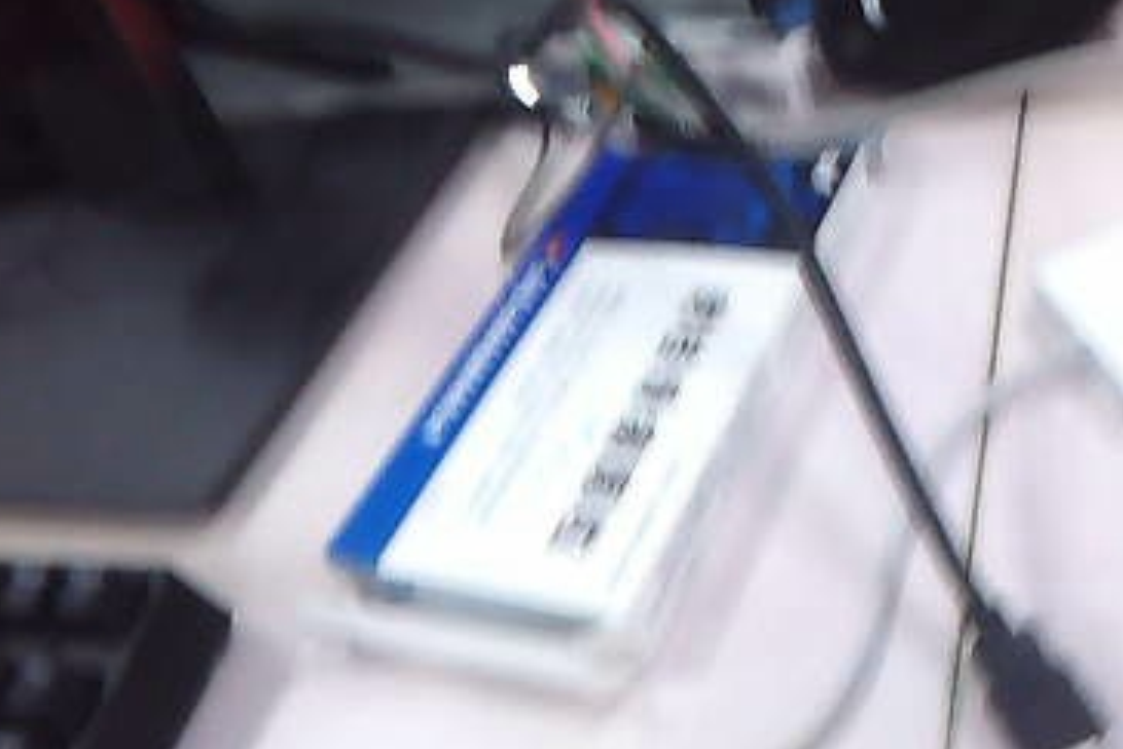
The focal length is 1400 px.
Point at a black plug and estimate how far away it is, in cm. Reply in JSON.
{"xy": [1050, 719], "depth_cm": 30.2}
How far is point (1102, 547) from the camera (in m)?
0.34
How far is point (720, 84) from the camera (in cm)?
50.3
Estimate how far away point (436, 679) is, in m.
0.37
